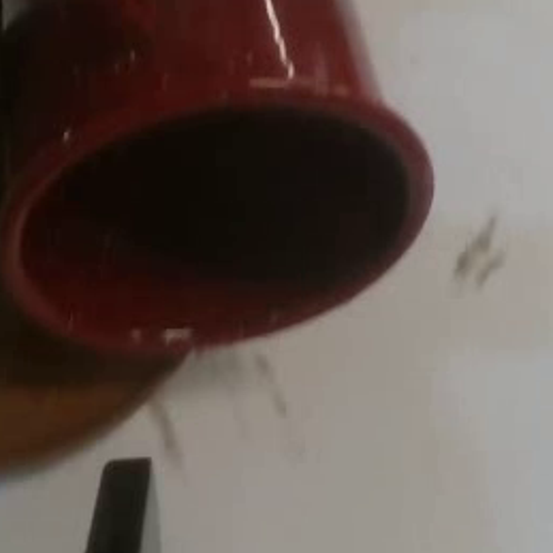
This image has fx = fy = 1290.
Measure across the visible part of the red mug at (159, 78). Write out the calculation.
Actual size ≈ 8.0 cm
Endpoints: (7, 76), (375, 82)
Size in pixels = √((375 − 7)² + (82 − 76)²) = 368 px
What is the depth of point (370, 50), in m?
0.428
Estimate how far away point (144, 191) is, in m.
0.349
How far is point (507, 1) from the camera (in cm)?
44.4
